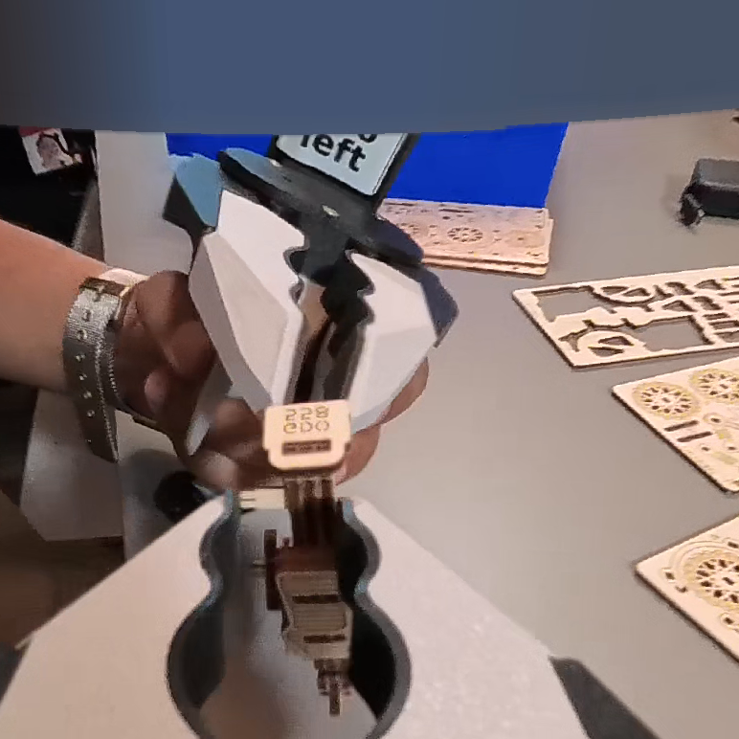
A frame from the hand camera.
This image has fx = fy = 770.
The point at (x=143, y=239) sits 571 mm from the camera.
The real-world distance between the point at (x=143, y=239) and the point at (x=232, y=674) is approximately 383 mm.
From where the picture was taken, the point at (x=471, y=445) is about 387 mm away.
